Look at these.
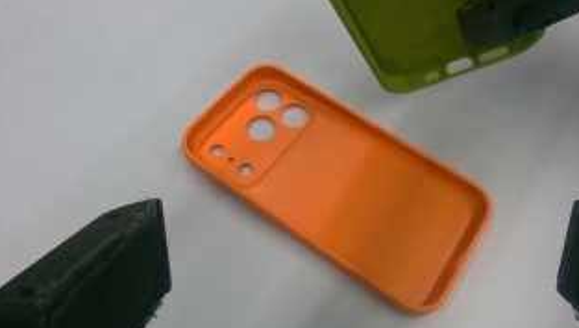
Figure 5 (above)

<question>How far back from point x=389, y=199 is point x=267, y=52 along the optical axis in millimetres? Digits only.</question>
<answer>59</answer>
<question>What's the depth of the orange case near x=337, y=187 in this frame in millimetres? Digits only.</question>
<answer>210</answer>
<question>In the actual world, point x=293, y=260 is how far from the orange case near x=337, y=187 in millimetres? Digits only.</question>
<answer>44</answer>
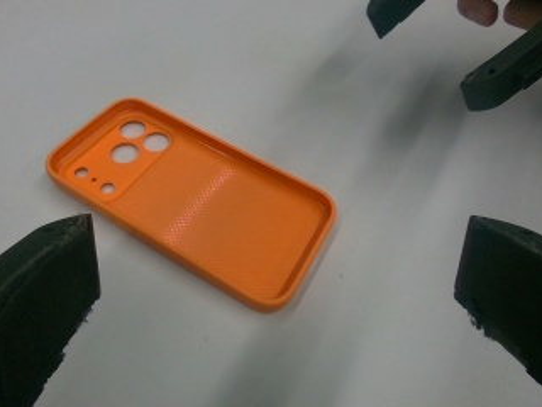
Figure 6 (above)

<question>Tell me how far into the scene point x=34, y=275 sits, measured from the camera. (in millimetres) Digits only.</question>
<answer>61</answer>
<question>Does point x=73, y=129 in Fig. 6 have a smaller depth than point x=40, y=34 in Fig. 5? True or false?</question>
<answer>true</answer>
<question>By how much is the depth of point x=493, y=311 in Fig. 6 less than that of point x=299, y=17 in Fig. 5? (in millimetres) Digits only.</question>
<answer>195</answer>
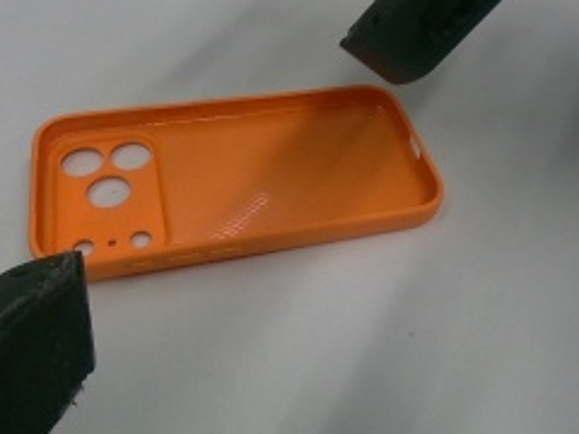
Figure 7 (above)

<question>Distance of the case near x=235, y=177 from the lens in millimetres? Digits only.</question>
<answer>217</answer>
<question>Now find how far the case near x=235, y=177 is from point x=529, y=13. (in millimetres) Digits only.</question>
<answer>213</answer>
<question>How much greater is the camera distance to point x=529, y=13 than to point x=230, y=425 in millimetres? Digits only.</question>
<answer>149</answer>
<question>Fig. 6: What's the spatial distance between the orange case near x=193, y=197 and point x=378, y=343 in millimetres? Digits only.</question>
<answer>120</answer>
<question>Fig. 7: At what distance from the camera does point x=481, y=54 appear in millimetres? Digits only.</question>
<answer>281</answer>
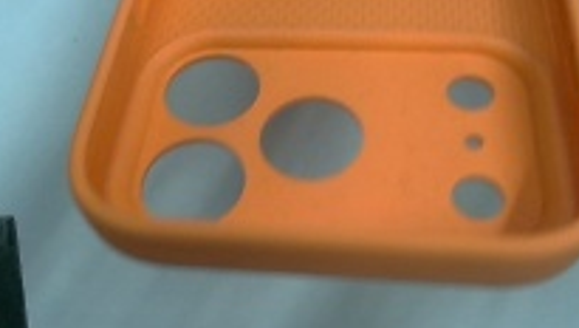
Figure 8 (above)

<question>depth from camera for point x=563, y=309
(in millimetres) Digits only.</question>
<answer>181</answer>
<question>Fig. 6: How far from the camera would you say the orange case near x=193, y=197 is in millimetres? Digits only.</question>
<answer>206</answer>
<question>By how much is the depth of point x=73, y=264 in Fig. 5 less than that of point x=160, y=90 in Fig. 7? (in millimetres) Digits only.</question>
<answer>187</answer>
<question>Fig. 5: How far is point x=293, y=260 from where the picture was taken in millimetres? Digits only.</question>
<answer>195</answer>
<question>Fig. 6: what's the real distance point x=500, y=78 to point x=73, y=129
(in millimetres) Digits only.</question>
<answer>237</answer>
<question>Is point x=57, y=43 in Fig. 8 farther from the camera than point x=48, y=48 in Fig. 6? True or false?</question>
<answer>false</answer>
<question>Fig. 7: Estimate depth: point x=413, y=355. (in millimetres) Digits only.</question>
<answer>176</answer>
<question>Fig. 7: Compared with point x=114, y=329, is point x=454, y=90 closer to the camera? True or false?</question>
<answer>false</answer>
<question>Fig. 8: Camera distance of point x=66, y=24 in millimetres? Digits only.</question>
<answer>203</answer>
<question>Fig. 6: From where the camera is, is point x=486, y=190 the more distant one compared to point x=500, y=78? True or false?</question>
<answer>true</answer>
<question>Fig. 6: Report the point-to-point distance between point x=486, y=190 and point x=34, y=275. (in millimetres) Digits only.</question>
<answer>247</answer>
